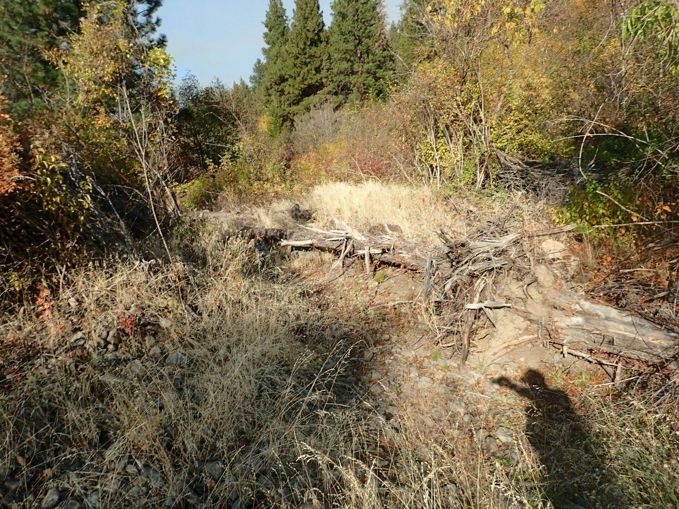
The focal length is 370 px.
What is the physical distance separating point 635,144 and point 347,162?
372 inches

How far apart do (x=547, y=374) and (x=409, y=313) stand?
1609 mm

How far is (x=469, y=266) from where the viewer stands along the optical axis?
407 centimetres

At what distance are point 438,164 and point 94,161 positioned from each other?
23.2ft

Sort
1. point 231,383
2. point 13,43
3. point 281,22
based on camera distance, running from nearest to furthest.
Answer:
point 231,383 → point 13,43 → point 281,22

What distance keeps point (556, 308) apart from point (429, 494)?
2224mm

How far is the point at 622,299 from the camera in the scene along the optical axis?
351cm

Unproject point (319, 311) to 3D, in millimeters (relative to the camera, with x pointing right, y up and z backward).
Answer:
(-247, -695, -4547)

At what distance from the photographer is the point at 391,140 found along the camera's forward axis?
1054 cm

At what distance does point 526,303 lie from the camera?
12.2 ft

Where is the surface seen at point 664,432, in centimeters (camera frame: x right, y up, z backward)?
(216, -118, -246)

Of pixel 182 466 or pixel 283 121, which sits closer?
pixel 182 466

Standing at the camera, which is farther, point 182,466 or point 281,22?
point 281,22

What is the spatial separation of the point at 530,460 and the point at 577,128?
6.64m

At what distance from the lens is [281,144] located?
17688 mm

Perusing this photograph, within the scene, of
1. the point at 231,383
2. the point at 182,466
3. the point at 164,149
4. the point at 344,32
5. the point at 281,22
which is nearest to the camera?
the point at 182,466

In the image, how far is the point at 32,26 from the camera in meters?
9.58

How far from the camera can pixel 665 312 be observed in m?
3.14

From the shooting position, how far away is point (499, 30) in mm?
7902

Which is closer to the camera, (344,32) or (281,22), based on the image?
(344,32)

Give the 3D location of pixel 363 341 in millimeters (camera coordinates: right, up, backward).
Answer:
(277, -982, -4207)

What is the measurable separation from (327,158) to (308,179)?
2.10 meters

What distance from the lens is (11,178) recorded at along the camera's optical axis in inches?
144
